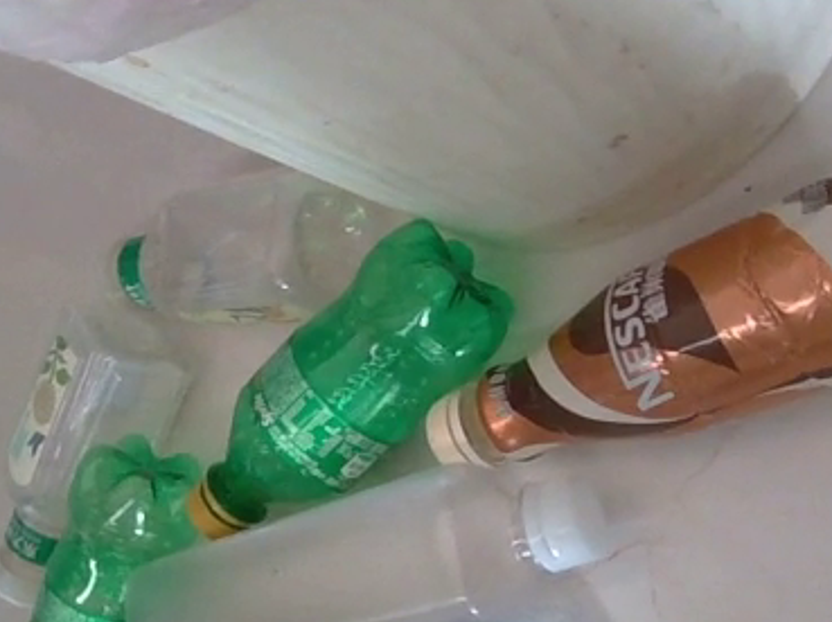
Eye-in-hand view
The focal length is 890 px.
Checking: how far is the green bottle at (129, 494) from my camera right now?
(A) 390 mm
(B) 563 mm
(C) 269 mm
(A) 390 mm
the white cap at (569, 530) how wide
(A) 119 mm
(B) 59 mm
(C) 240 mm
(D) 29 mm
(D) 29 mm
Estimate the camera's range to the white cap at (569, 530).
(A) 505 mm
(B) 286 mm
(B) 286 mm
